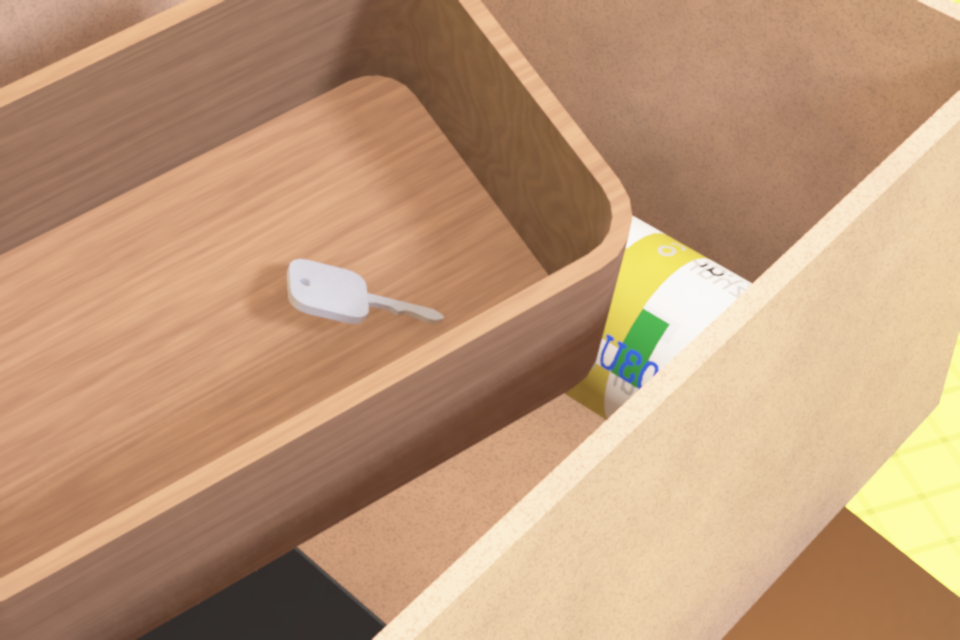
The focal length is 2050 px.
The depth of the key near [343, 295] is 639 mm.
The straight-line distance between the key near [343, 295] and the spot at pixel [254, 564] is 89 mm.
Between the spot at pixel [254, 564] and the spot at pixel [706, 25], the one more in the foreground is the spot at pixel [254, 564].
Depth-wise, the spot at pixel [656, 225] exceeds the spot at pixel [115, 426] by 173 mm.
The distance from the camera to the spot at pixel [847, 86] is 694 mm.
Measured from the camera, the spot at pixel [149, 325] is 645 mm away.
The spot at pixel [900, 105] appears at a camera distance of 683 mm.
